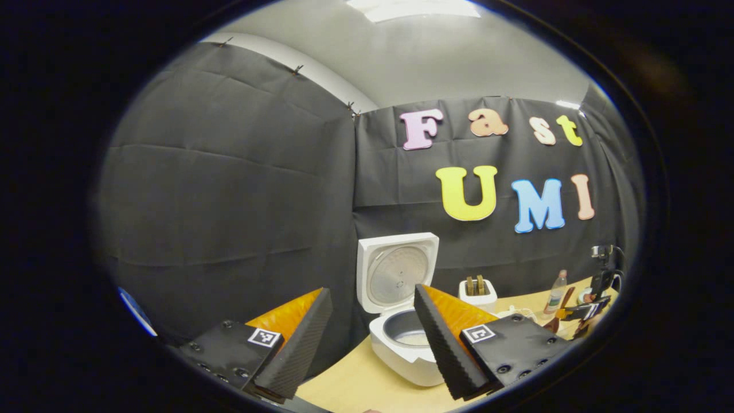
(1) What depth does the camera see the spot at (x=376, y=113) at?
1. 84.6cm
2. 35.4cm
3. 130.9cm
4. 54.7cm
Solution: 3. 130.9cm
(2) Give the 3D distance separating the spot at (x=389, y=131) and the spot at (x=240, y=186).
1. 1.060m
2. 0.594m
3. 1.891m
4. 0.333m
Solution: 1. 1.060m
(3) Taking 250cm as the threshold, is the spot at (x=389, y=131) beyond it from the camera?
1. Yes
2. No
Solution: 2. No
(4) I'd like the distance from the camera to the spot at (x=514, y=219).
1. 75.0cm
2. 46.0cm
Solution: 1. 75.0cm
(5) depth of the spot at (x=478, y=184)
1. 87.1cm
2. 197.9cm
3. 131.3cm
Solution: 1. 87.1cm
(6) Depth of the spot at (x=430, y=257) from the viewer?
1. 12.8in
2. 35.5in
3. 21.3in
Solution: 3. 21.3in
